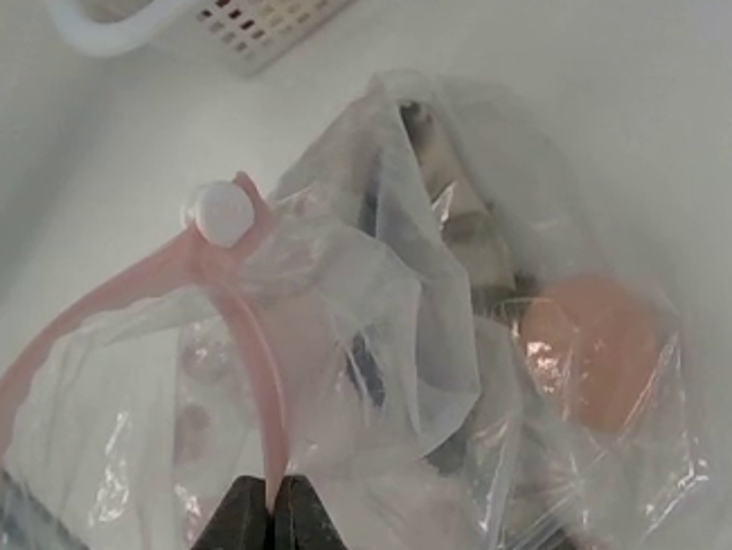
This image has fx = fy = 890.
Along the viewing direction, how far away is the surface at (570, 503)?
Close to 33.9 centimetres.
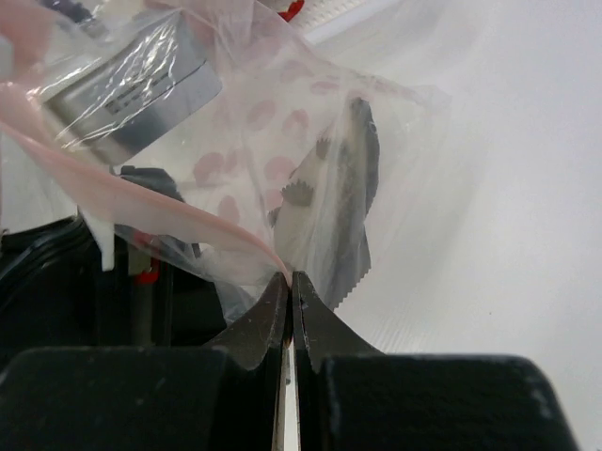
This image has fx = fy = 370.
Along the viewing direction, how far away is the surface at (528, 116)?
Close to 39.9 centimetres.
